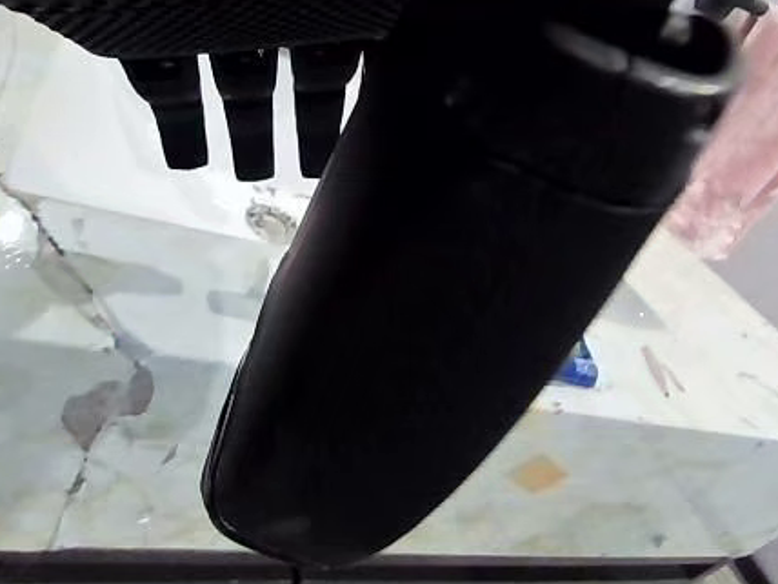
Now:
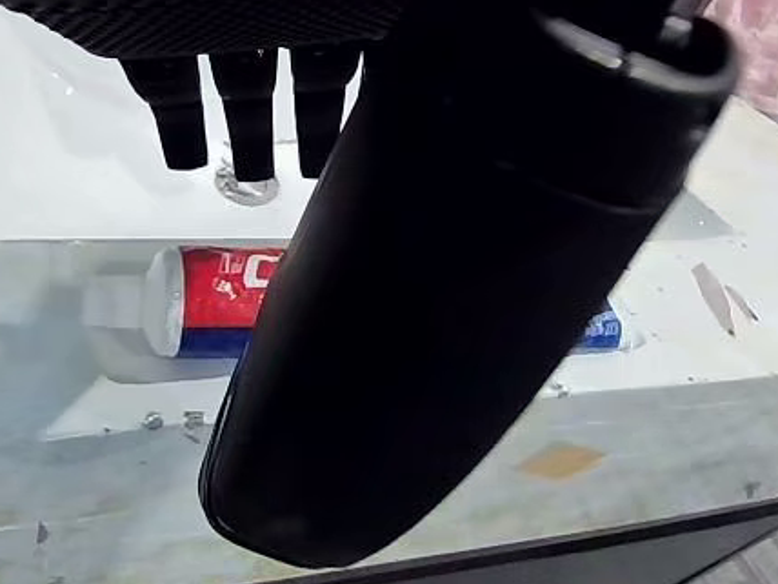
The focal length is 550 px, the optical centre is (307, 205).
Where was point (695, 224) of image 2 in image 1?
[641, 318]
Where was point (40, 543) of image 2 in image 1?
[163, 464]
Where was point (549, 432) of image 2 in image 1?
[535, 444]
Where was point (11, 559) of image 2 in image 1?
[136, 475]
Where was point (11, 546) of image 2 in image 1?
[143, 463]
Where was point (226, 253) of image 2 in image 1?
hidden
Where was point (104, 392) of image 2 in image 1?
hidden
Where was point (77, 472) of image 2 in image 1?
hidden
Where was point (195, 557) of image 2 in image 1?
hidden
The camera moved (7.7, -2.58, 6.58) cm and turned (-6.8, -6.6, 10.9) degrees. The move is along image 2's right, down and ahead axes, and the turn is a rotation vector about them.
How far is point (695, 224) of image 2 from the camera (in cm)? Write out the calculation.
In image 1: (641, 318)
Lens distortion: small
Without the rotation = (641, 318) rotated by (6.8, 6.6, -10.9) degrees = (741, 182)
Shift in x = 741 - 695 = 46 px
Pixels from centre = 741 - 307 = 434 px
Depth = (focal length · move right - pixels from centre · move ahead) / shift = (550 · 7.7 - 434 · 6.58) / 46 = (4235 - 2855.72) / 46 = 1379.28 / 46 = 30.0 cm
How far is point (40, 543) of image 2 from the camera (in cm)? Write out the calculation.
In image 1: (163, 464)
Lens distortion: small
Without the rotation = (163, 464) rotated by (6.8, 6.6, -10.9) degrees = (276, 400)
Shift in x = 276 - 40 = 236 px
Pixels from centre = 276 - 307 = -31 px
Depth = (focal length · move right - pixels from centre · move ahead) / shift = (550 · 7.7 - (-31) · 6.58) / 236 = (4235 - (-203.98)) / 236 = 4438.98 / 236 = 18.8 cm
